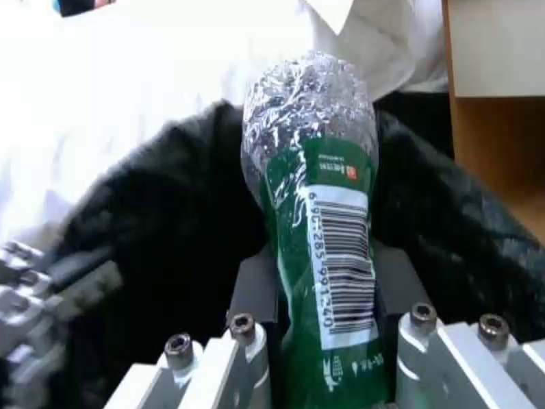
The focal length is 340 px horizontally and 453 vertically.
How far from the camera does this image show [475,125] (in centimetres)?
66.9

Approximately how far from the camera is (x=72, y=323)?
0.534 ft

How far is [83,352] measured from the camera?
178 millimetres

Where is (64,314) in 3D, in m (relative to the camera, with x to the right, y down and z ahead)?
(-0.094, 0.038, 0.158)

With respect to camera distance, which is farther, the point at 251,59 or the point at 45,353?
the point at 251,59

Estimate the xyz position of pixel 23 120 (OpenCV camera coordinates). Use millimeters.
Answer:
(-315, -80, 449)

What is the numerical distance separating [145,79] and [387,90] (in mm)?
412

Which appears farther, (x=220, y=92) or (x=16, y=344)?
(x=220, y=92)

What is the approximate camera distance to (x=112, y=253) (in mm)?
183

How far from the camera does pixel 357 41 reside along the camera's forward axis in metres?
0.573

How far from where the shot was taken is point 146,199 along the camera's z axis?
0.605ft

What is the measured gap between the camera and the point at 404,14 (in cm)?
54.3

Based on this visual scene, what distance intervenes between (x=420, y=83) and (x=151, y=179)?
632 mm

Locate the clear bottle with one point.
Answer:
(318, 212)

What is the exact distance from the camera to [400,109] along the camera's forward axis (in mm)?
691

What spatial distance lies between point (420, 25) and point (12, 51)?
2.131 feet

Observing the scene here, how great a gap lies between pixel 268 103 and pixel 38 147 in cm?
44.2

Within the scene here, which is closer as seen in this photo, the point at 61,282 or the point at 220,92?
the point at 61,282
